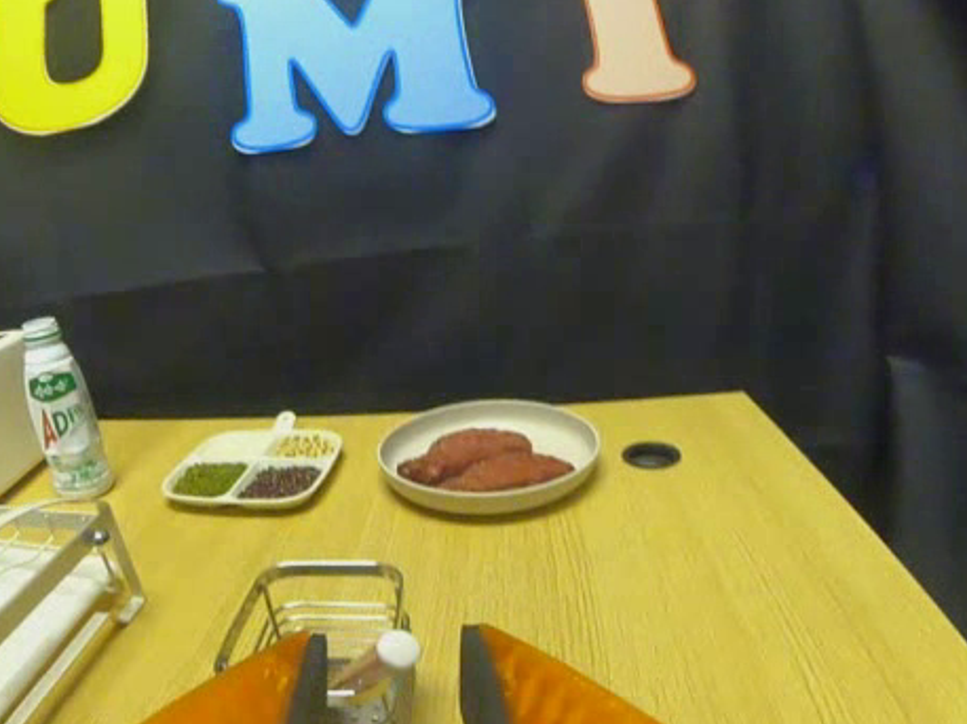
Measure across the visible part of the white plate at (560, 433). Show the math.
True size ≈ 20.2 cm
Edge pixels: (378, 456), (598, 456)
Size in the image = 598 - 378 = 220 px
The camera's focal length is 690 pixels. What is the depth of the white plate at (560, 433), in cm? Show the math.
Depth = focal length * true size / size in the image = 690 * 20.2 / 220 = 63.4 cm
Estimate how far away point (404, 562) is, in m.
0.485
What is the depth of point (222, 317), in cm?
91.2
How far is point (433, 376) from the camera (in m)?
0.930
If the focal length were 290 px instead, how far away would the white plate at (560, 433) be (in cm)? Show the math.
Depth = focal length * true size / size in the image = 290 * 20.2 / 220 = 26.6 cm
